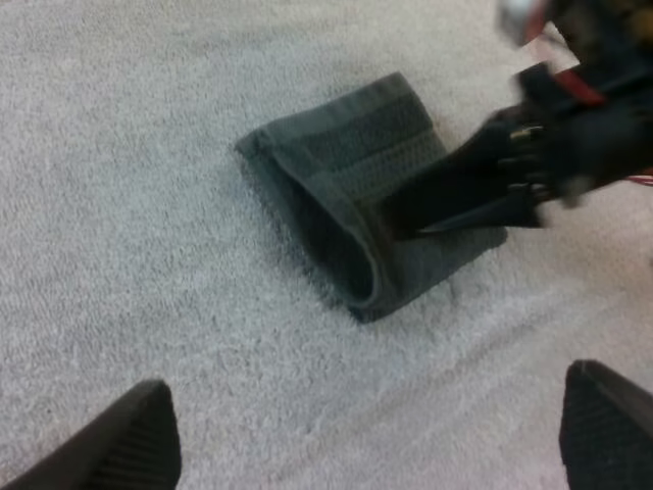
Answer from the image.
[request] Need the closer of point (144, 362) and point (265, 78) to the camera.
[reply] Point (144, 362) sits closer.
[request] Need the closer of point (270, 307) and point (421, 149) to the camera.
[reply] Point (270, 307) sits closer.
[request] Would you say point (35, 105) lies more than 10 cm from where the camera is?
[reply] Yes
